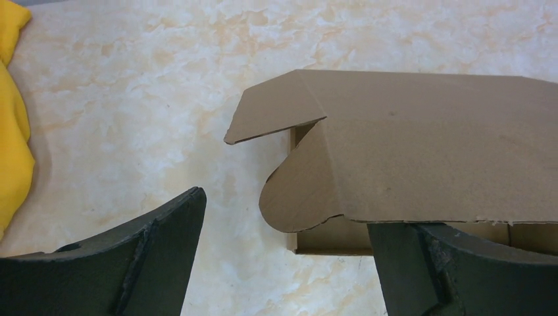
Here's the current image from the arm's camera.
For alignment with the plain brown cardboard at <411, 172>, the direction of travel is right.
